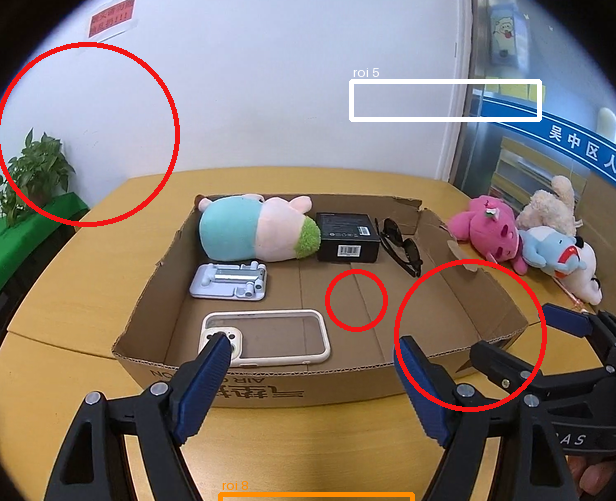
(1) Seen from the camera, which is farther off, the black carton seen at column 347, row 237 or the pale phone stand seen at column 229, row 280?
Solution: The black carton
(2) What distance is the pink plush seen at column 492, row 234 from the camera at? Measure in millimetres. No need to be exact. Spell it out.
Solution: Four hundred thirty-eight millimetres
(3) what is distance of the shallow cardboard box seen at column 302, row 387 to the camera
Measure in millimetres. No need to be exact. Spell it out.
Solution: One hundred eighty-eight millimetres
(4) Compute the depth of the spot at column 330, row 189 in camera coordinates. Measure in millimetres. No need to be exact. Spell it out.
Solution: Seven hundred thirty-one millimetres
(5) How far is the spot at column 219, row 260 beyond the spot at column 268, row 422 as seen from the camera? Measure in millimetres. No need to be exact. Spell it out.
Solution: One hundred eighty-seven millimetres
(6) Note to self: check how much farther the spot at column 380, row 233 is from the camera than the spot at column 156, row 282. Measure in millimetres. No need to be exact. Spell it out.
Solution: Two hundred forty-six millimetres
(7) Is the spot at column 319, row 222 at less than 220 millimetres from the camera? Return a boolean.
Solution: False
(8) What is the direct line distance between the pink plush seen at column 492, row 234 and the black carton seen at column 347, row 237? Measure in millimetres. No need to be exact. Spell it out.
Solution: Three hundred thirty-two millimetres
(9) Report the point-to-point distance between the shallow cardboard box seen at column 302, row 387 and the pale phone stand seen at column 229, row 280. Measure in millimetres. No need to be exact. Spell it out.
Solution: One hundred ninety-seven millimetres
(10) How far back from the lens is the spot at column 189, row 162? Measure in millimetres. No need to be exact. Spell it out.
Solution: Eight hundred forty-seven millimetres
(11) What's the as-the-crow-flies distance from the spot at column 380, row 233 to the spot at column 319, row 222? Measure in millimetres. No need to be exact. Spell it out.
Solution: One hundred thirty-three millimetres
